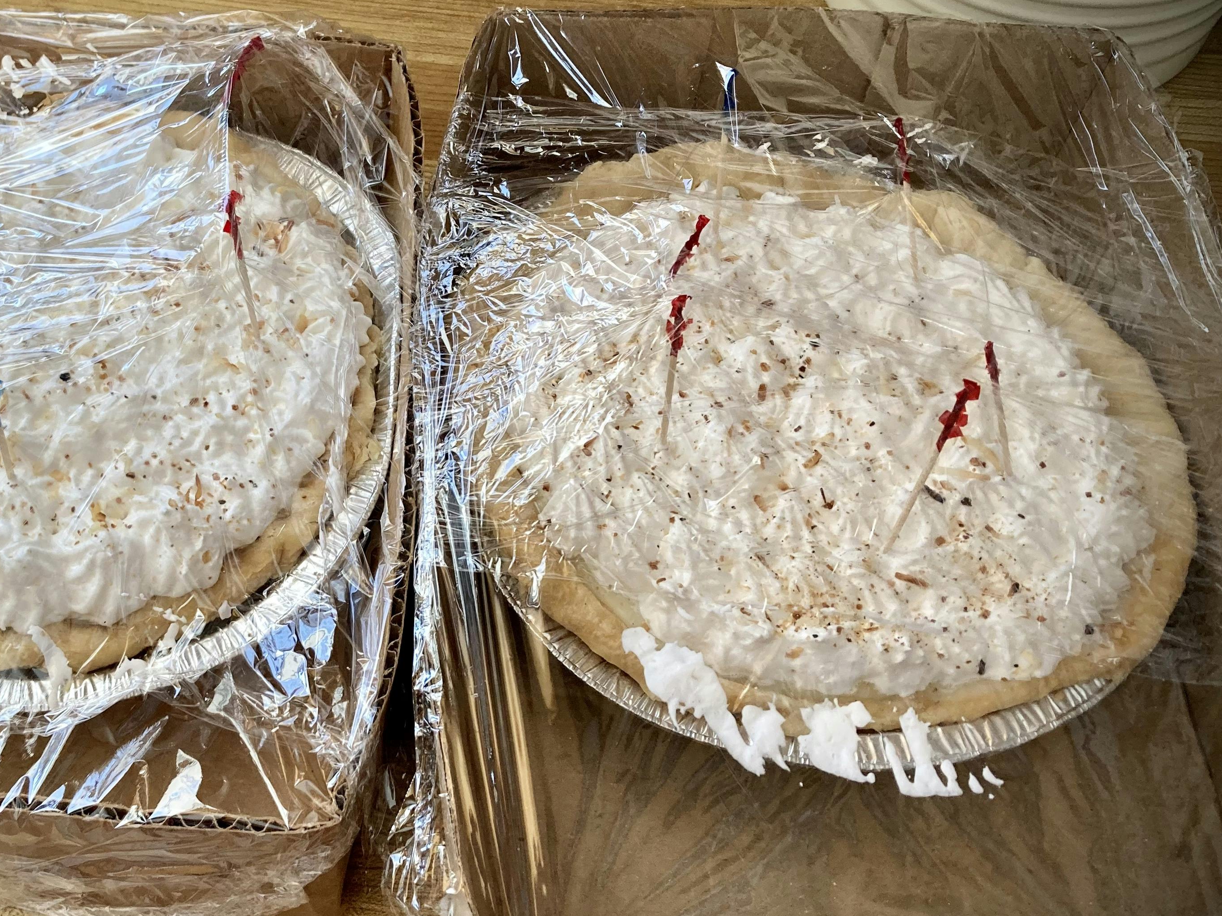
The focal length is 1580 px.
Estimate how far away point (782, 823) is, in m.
0.51
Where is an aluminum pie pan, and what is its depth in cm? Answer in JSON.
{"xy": [176, 656], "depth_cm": 50.5}
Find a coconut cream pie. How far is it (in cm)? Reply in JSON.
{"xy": [28, 388], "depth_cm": 53.3}
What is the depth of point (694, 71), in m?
0.64
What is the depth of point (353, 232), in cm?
60.2
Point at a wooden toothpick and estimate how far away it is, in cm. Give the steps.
Pixel: (942, 438)
Edges: (886, 550), (972, 381)
Span in the image = sqrt((972 - 886)^2 + (550 - 381)^2) = 190 px
True span: about 5.9 cm
Distance = focal length * true span / span in the image = 1580 * 5.9 / 190 = 49.1 cm
